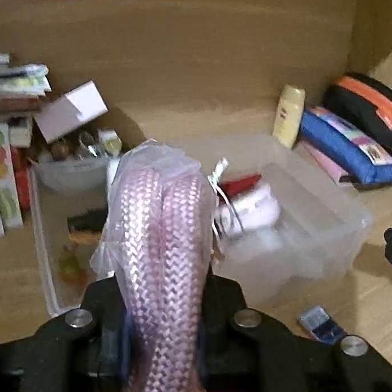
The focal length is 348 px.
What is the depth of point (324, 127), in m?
0.464
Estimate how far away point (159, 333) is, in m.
0.081
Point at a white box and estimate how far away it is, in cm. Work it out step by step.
Pixel: (74, 106)
Edge pixels: (38, 129), (100, 95)
Span in pixels = sqrt((100 - 38)**2 + (129 - 95)**2) = 71 px
Actual span ~ 7.1 cm
Depth = focal length * actual span / span in pixels = 348 * 7.1 / 71 = 34.8 cm
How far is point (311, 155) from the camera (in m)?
0.501
